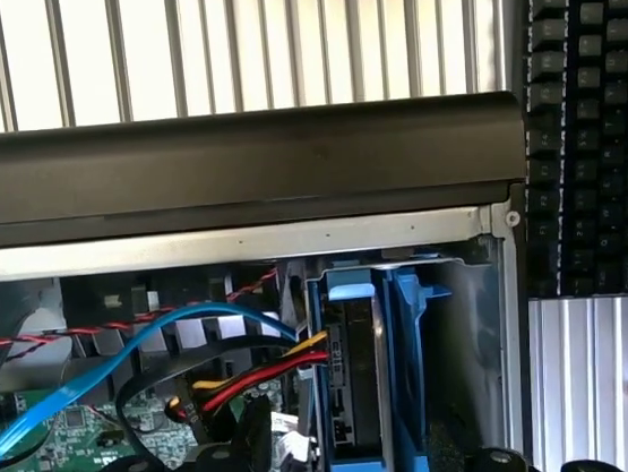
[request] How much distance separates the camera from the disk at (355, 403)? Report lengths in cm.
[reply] Roughly 17 cm.
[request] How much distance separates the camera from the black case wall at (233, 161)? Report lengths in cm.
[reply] Roughly 14 cm.
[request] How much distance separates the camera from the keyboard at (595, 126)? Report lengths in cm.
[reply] Roughly 28 cm.
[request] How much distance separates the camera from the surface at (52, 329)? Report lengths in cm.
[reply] Roughly 22 cm.
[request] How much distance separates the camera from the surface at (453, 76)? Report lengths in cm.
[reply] Roughly 31 cm.
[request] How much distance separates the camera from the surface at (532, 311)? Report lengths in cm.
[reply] Roughly 33 cm.
